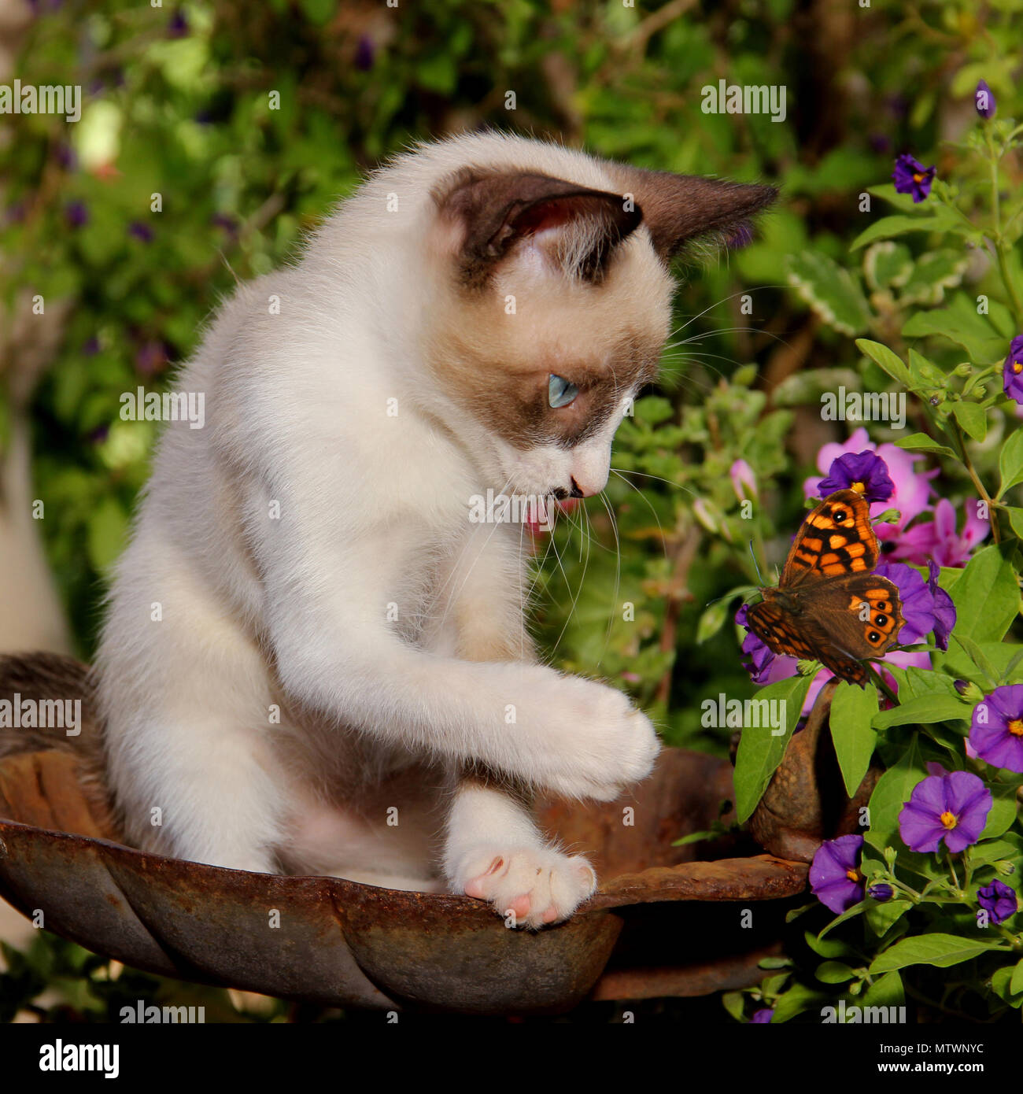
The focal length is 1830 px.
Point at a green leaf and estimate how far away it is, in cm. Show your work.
Location: (766, 745)
Opposite edges: (736, 819), (795, 676)
Size in the image = √((795 − 736)² + (819 − 676)²) = 155 px
True size ≈ 3.7 cm
Depth = focal length × true size / size in the image = 1830 × 3.7 / 155 = 43.7 cm
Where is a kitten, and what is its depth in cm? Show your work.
Location: (370, 538)
Opposite edges: (271, 866), (534, 145)
Size in the image = √((534 − 271)² + (866 − 145)²) = 767 px
True size ≈ 20.5 cm
Depth = focal length × true size / size in the image = 1830 × 20.5 / 767 = 48.9 cm
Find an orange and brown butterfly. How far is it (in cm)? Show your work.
Location: (832, 593)
Opposite edges: (825, 667), (845, 490)
Size in the image = √((845 − 825)² + (667 − 490)²) = 178 px
True size ≈ 4.1 cm
Depth = focal length × true size / size in the image = 1830 × 4.1 / 178 = 42.2 cm
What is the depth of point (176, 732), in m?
0.525
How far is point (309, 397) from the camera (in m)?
0.479
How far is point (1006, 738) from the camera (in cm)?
41.4
